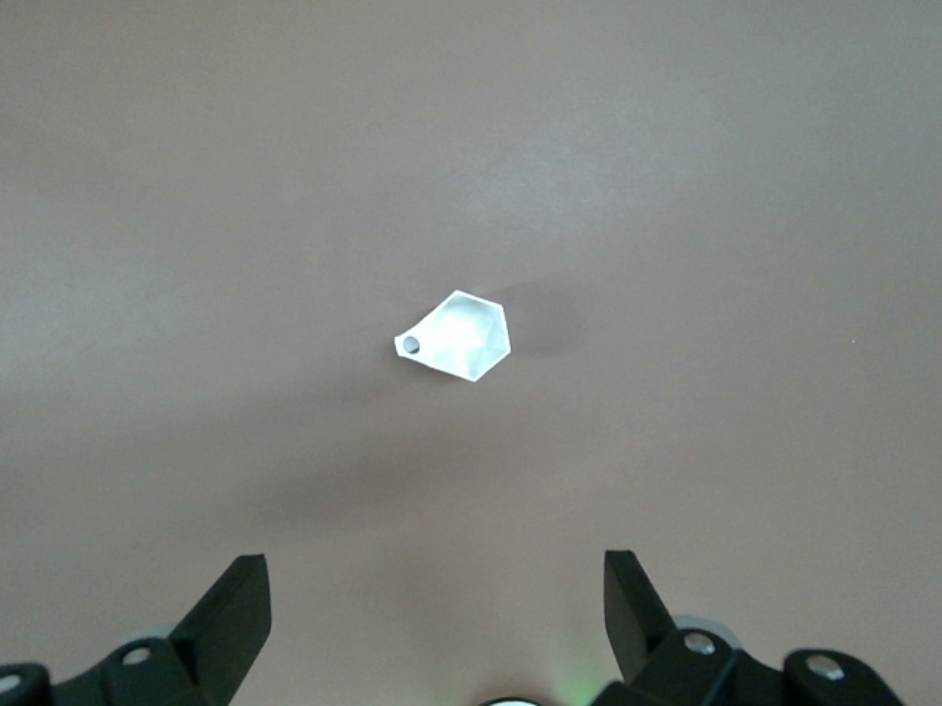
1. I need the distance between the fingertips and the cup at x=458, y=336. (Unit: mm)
420
